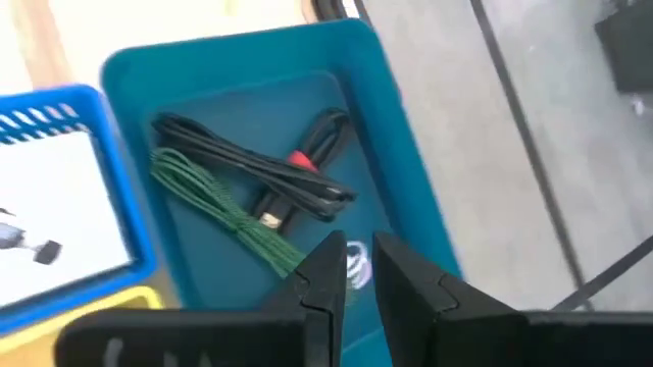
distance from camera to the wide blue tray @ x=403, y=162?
The camera is 27.1 centimeters from the wide blue tray @ x=403, y=162.

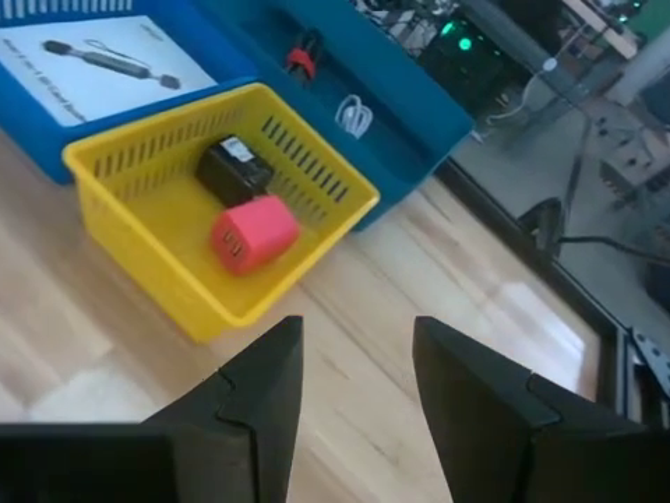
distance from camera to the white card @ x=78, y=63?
The camera is 25.9 centimeters from the white card @ x=78, y=63.

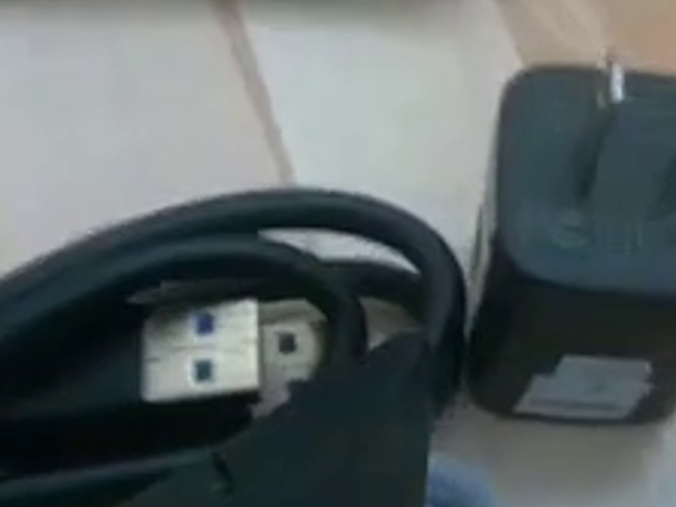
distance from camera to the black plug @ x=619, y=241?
The camera is 10.8 centimeters from the black plug @ x=619, y=241.

